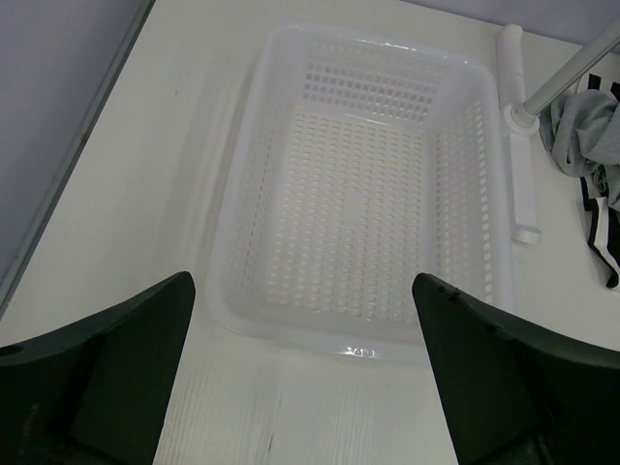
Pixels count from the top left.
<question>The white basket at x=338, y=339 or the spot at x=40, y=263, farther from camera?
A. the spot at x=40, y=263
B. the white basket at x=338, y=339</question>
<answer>A.</answer>
